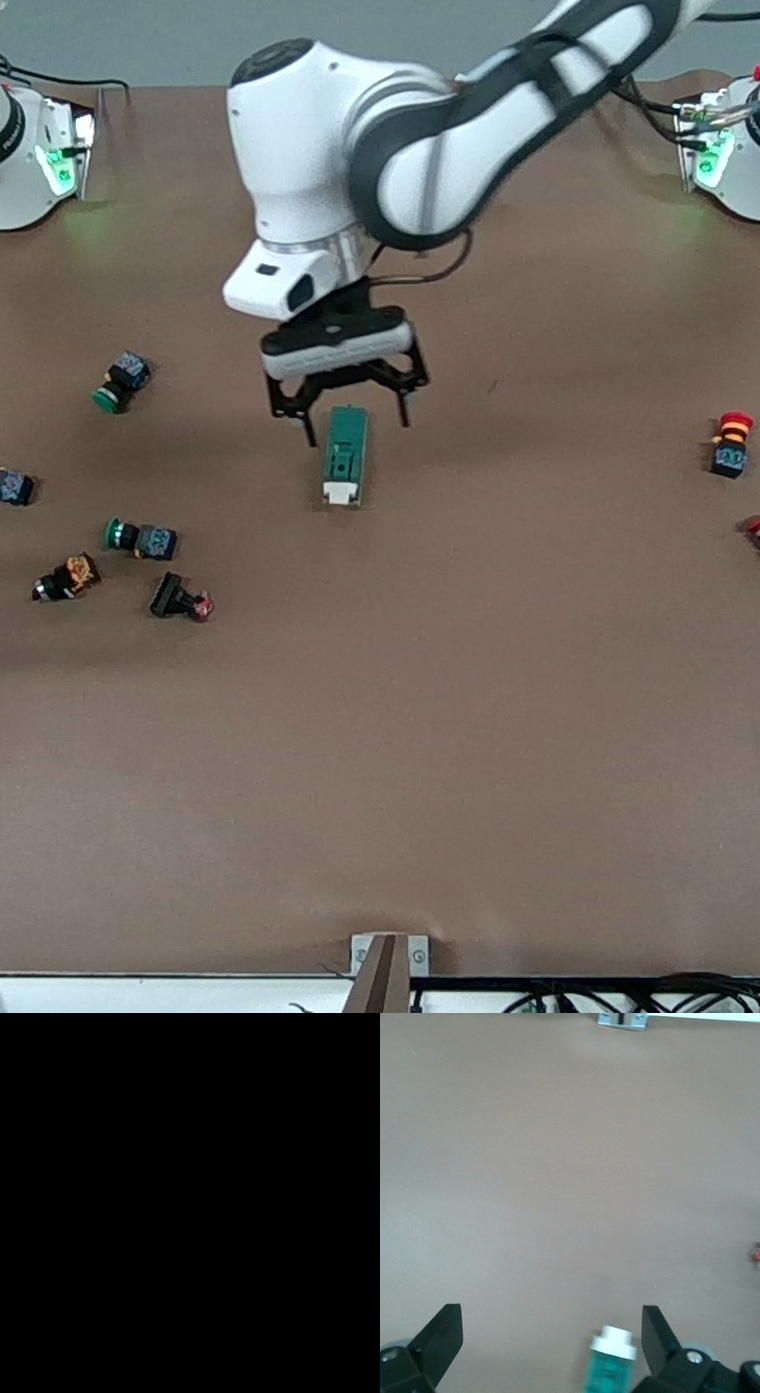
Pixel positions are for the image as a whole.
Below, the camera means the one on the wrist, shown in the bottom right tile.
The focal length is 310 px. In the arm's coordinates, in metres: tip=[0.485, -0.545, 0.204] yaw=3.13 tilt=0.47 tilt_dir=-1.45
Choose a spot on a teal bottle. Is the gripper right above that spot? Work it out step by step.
Teal bottle: at (610, 1365)
Going straight down, the gripper lands at: (576, 1325)
Gap right in the image ≈ 0.036 m
Gap up in the image ≈ -0.040 m
Image right, in the arm's axes = (cos(yaw), sin(yaw)) = (cos(3.13), sin(3.13)) = (-1.000, 0.012)
Image up, in the arm's axes = (-sin(yaw), cos(yaw)) = (-0.012, -1.000)
Move = gap right × image right + gap up × image up = 0.036 × (-1.000, 0.012) + (-0.040) × (-0.012, -1.000) = (-0.036, 0.040) m
Goal = tip + move = (0.485, -0.545) + (-0.036, 0.040) = (0.449, -0.505) m
Distance to move = √((-0.036)² + 0.040²) = 0.054 m
Lined up (within 0.02 m)? 0.054 ≥ 0.02, so no
